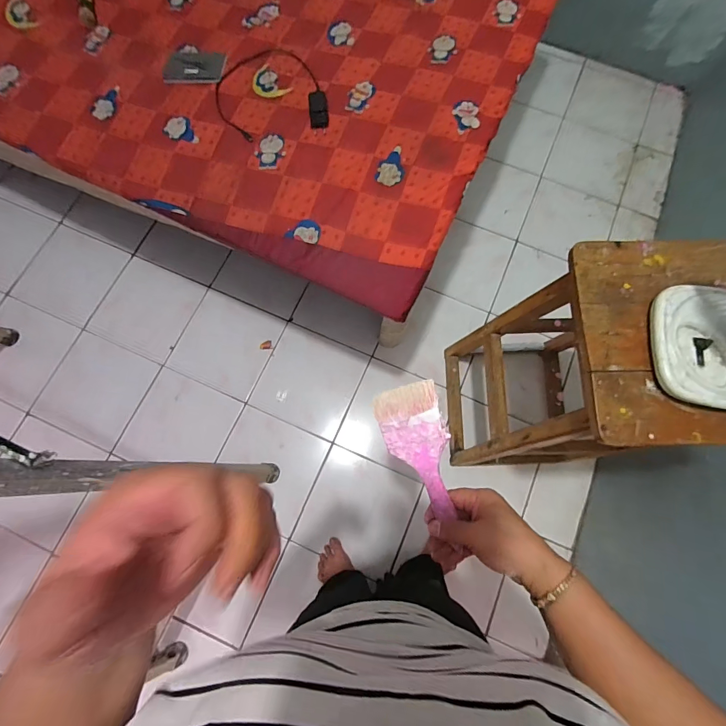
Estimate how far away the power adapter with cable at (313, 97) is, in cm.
74.9
